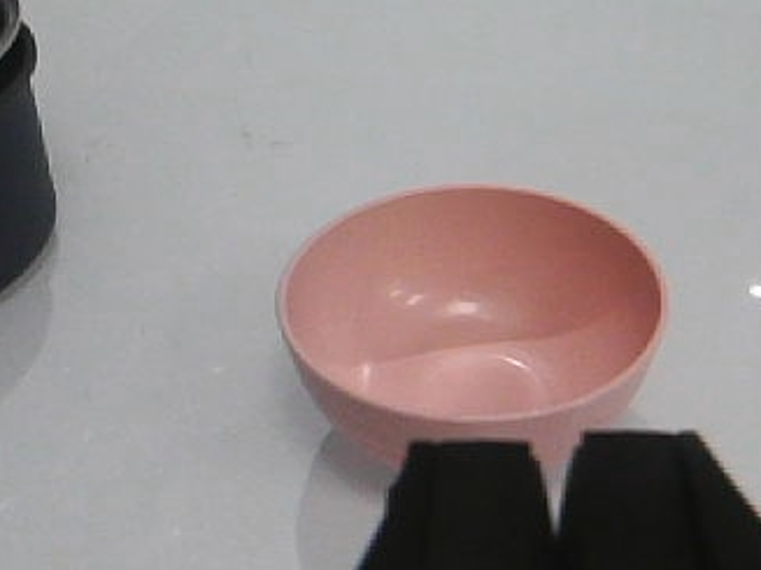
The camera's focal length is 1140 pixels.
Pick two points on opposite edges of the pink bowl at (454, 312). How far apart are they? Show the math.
True size ≈ 13.0 cm
Edge pixels: (282, 324), (662, 324)
Apparent size = 662 − 282 = 380 px
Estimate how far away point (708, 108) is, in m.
0.647
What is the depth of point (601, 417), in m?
0.370
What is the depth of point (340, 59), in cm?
68.2
